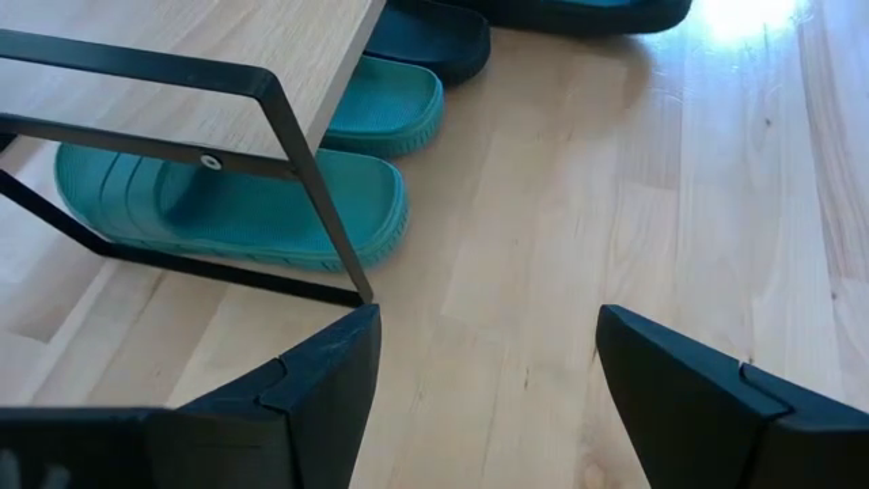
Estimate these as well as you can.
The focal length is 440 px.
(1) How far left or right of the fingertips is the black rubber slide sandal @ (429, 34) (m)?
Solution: left by 0.019
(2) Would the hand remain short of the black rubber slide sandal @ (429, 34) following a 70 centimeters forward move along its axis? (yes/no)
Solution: No.
